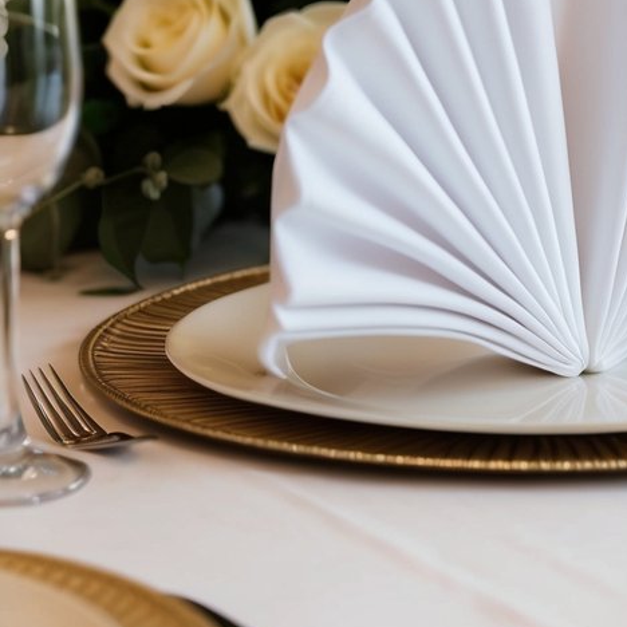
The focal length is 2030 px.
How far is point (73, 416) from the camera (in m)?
0.988
